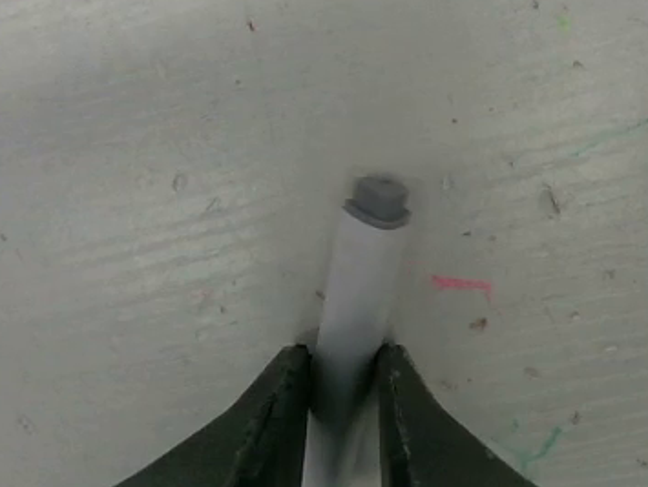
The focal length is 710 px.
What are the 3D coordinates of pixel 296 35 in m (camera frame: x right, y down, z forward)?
(-0.005, -0.038, 0.129)

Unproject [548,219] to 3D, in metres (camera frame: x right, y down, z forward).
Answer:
(0.044, -0.005, 0.137)

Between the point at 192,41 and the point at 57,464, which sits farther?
the point at 57,464

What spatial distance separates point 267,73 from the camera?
0.434ft

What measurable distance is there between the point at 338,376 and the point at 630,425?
0.215 feet

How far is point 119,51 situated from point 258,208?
3.8 centimetres

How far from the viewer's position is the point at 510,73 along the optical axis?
0.128 metres

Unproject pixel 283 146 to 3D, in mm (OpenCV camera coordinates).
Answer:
(-7, -18, 137)

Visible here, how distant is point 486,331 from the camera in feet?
0.478

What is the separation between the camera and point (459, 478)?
0.080 m

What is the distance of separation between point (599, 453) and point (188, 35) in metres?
0.122

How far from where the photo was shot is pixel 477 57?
128mm

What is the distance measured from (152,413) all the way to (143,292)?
28mm

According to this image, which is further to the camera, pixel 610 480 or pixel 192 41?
pixel 610 480

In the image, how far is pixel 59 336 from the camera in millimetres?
154

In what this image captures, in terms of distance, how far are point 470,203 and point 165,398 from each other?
77mm

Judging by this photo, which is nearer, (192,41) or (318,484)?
(192,41)

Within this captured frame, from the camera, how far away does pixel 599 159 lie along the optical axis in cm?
13.2

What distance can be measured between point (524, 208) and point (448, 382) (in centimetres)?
4.1

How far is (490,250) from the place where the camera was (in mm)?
140

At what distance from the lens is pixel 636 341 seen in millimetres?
144
